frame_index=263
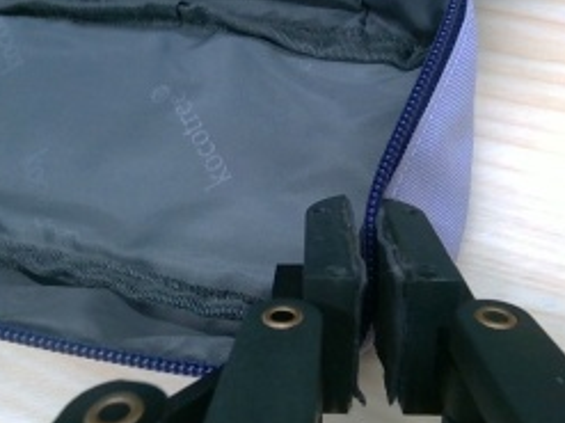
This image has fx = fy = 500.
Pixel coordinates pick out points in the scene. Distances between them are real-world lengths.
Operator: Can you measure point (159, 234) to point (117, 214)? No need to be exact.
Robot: 0.02 metres
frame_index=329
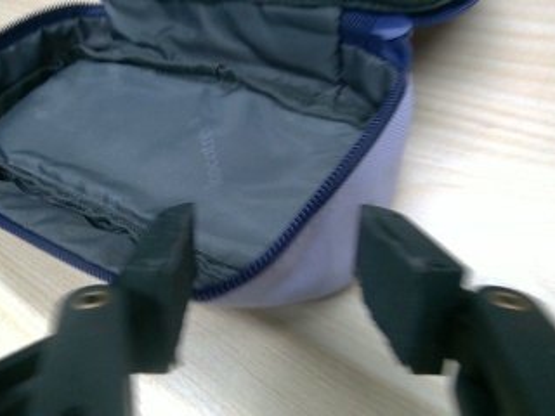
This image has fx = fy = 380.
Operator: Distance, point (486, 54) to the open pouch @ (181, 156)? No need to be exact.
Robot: 0.15 metres
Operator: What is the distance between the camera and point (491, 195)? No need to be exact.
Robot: 0.15 metres
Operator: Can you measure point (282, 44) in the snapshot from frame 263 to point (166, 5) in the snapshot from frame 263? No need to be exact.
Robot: 0.05 metres
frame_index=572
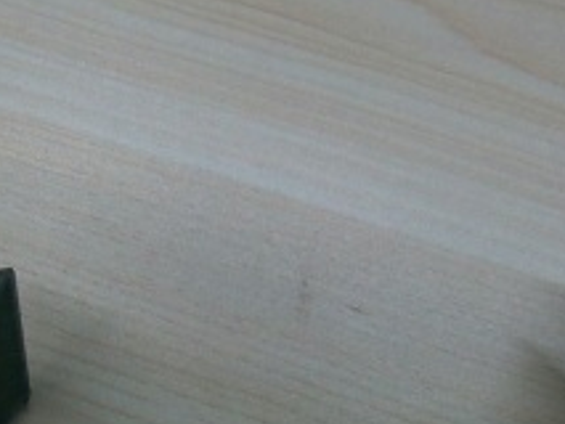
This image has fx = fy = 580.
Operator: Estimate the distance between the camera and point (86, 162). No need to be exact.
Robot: 0.12 metres
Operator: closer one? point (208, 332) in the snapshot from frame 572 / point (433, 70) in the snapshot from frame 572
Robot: point (208, 332) in the snapshot from frame 572
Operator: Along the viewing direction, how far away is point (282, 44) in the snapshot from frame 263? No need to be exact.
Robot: 0.18 metres
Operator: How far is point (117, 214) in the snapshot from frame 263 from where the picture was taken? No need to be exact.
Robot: 0.17 metres
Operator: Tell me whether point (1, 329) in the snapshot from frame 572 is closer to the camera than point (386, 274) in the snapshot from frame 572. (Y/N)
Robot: Y
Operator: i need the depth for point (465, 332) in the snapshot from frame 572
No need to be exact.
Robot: 0.11 metres
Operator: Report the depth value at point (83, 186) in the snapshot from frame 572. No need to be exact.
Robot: 0.12 metres
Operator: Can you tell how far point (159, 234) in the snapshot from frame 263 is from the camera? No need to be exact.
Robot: 0.16 metres
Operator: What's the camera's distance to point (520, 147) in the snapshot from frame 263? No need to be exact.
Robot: 0.14 metres
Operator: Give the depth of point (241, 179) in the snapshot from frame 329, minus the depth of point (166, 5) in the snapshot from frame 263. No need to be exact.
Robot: -0.03 metres
